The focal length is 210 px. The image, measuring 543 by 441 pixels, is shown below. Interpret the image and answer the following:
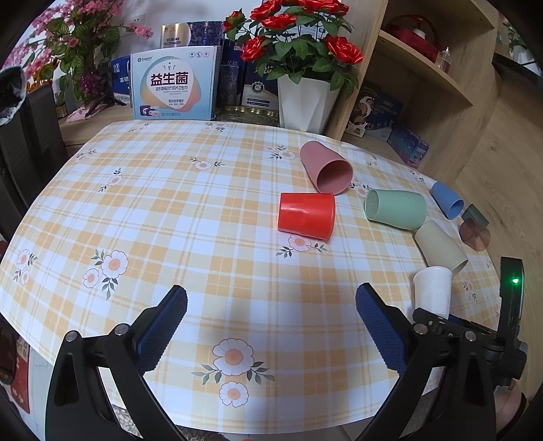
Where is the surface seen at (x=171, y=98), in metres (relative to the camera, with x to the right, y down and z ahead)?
(-0.290, -0.377, 0.485)

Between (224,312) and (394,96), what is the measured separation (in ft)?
3.25

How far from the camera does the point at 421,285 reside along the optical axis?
22.0cm

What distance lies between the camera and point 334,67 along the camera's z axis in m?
0.34

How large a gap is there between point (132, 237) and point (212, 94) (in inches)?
18.67

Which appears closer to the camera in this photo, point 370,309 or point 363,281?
point 370,309

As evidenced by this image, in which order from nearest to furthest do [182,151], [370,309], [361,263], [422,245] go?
[370,309] < [361,263] < [422,245] < [182,151]

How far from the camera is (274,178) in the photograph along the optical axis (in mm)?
361

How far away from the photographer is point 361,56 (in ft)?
0.95

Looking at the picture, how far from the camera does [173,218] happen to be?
0.26 metres

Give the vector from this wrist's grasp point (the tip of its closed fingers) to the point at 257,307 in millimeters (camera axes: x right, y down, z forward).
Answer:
(-13, 52, 77)

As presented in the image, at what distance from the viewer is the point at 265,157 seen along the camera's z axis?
40.5 centimetres

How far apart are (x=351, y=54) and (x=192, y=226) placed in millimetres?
435

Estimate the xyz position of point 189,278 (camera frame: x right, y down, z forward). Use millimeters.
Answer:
(-89, 58, 213)

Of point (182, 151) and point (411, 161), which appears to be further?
point (411, 161)

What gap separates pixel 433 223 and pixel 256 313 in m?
0.34

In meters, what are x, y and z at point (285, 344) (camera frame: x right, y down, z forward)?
(0.015, 0.119, 0.185)

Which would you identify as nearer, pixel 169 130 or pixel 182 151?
pixel 182 151

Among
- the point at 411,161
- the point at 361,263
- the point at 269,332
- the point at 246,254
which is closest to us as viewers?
the point at 269,332

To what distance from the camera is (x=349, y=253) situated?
0.28 metres

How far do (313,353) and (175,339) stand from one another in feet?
0.45

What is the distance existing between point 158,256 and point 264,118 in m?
0.57

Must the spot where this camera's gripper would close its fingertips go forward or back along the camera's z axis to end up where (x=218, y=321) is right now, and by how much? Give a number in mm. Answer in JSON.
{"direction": "forward", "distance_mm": 58}

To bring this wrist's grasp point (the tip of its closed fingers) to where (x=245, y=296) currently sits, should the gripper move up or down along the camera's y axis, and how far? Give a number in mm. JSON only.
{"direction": "down", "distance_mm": 41}

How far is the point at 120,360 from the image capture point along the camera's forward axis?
46 millimetres

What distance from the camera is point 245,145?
425mm

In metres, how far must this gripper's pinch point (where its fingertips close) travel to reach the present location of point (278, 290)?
0.10
